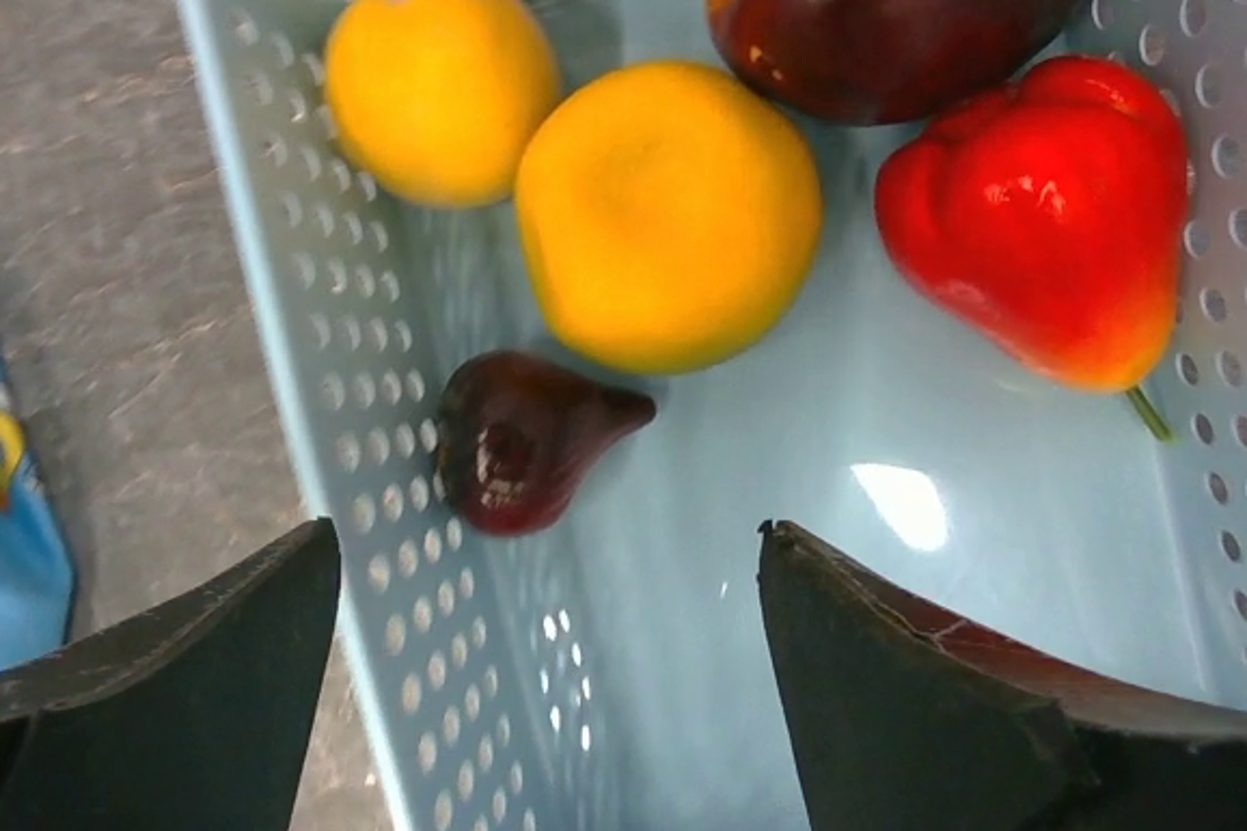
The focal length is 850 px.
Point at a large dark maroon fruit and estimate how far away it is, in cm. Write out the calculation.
Location: (902, 3)
Endpoints: (708, 20), (1066, 20)
Size in the image = 1066 − 708 = 358 px
Real size ≈ 7.8 cm
Distance from the camera = focal length × real size ÷ size in the image = 850 × 7.8 ÷ 358 = 18.5 cm
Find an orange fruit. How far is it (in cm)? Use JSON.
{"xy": [665, 208], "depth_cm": 18.7}
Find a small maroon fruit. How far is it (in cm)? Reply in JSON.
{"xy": [525, 434], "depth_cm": 21.5}
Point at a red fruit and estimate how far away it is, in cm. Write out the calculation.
Location: (1043, 208)
Endpoints: (939, 121), (1176, 283)
Size in the image = √((1176 − 939)² + (283 − 121)²) = 287 px
Real size ≈ 6.3 cm
Distance from the camera = focal length × real size ÷ size in the image = 850 × 6.3 ÷ 287 = 18.7 cm
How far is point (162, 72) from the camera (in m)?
0.278
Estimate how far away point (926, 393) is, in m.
0.233
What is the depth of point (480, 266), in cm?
25.7
